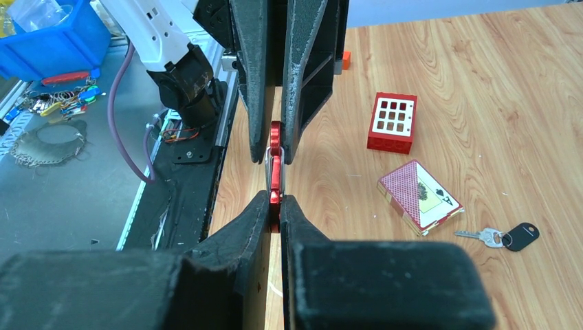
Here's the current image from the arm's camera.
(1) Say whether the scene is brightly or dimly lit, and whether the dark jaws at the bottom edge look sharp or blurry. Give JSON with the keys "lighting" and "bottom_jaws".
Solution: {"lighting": "bright", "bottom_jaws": "blurry"}
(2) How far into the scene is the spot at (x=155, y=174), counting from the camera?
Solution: 503 millimetres
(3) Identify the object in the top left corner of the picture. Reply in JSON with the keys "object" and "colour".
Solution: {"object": "plastic bin", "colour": "blue"}
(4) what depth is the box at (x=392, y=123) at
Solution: 450 millimetres
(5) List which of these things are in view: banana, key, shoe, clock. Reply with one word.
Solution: Key
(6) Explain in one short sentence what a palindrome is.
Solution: A palindrome is a word or phrase that reads the same forwards and backwards.
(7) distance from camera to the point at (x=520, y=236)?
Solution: 356 millimetres
